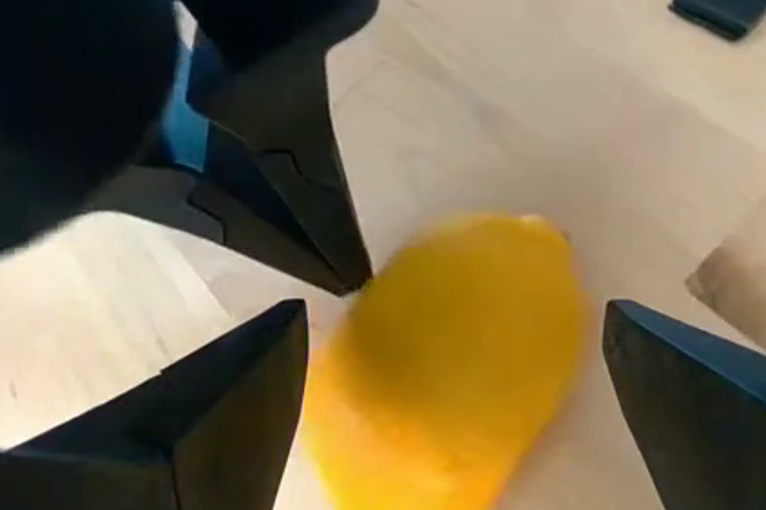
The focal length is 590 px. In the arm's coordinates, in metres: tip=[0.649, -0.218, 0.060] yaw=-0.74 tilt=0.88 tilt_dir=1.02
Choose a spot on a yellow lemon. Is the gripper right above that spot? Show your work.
Yellow lemon: pixel (444, 364)
Where the gripper would land: (475, 355)
Gap right in the image ≈ -0.006 m
Gap up in the image ≈ -0.002 m
Image right, in the arm's axes = (cos(yaw), sin(yaw)) = (cos(-0.74), sin(-0.74)) = (0.738, -0.674)
Image up, in the arm's axes = (-sin(yaw), cos(yaw)) = (0.674, 0.738)
Move = gap right × image right + gap up × image up = -0.006 × (0.738, -0.674) + (-0.002) × (0.674, 0.738) = (-0.006, 0.003) m
New position = tip + move = (0.649, -0.218) + (-0.006, 0.003) = (0.643, -0.215) m
Distance to move = √((-0.006)² + 0.003²) = 0.007 m
Lined up (within 0.02 m)? 0.007 < 0.02, so yes
